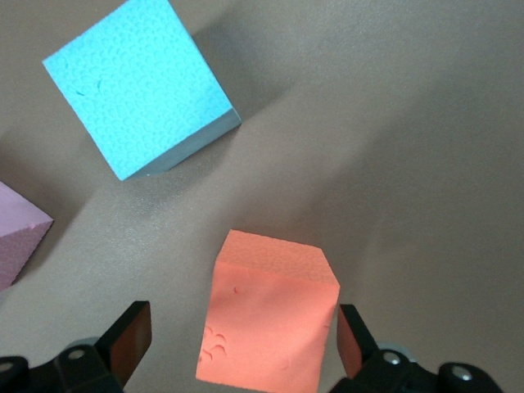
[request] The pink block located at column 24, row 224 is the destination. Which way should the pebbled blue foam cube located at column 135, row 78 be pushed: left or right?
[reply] left
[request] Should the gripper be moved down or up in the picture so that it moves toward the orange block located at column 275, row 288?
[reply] up
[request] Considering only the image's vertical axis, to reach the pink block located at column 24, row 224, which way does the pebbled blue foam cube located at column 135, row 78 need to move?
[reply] down
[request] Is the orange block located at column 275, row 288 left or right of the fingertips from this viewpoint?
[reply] right
